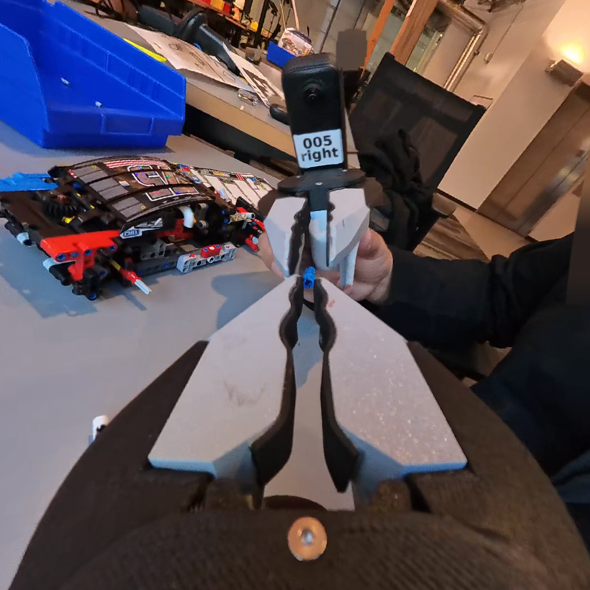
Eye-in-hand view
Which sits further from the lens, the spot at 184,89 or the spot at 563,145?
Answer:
The spot at 563,145, I'd say.
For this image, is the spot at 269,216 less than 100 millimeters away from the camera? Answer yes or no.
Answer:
No.
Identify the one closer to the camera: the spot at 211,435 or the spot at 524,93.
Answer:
It's the spot at 211,435.
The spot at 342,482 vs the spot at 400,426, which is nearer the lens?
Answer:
The spot at 400,426 is closest.
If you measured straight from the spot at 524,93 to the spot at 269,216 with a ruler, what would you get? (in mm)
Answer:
My estimate is 5902 millimeters.
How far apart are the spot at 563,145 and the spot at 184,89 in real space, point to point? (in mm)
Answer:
Straight line: 6137 millimeters.
